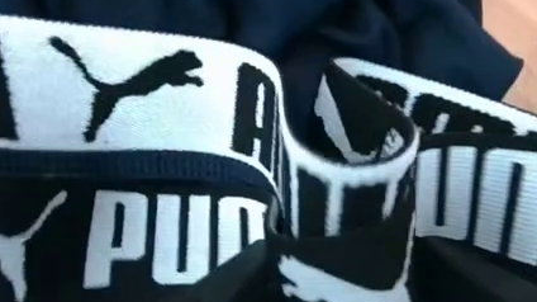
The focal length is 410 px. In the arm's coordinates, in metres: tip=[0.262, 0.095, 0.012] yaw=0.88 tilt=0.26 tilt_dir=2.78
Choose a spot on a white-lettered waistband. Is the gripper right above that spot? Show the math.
White-lettered waistband: pixel (347, 196)
Going straight down, the gripper lands at: (345, 255)
Offset right in the picture ~ 0.000 m
Offset up in the picture ~ 0.021 m
Picture right, in the arm's axes = (cos(yaw), sin(yaw)) = (cos(0.88), sin(0.88)) = (0.637, 0.771)
Picture up, in the arm's axes = (-sin(yaw), cos(yaw)) = (-0.771, 0.637)
Move = offset right * picture right + offset up * picture up = 0.000 * (0.637, 0.771) + 0.021 * (-0.771, 0.637) = (-0.016, 0.013) m
New position = tip + move = (0.262, 0.095) + (-0.016, 0.013) = (0.246, 0.108) m
Length of the move = sqrt((-0.016)**2 + 0.013**2) = 0.021 m
Lined up (within 0.02 m)? 0.021 >= 0.02, so no
